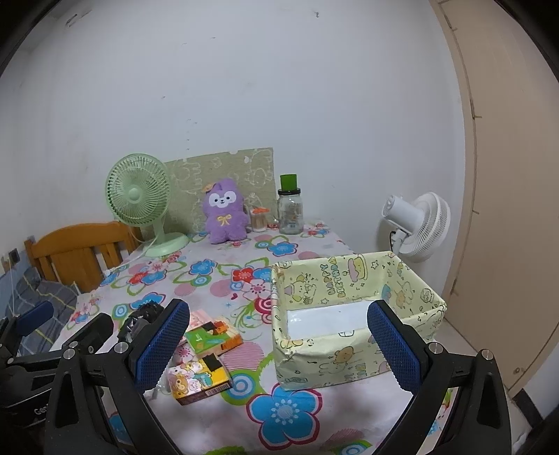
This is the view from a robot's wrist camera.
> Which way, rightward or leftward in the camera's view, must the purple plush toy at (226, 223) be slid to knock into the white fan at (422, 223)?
Rightward
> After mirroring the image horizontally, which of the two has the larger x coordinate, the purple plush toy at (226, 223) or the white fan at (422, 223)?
The purple plush toy
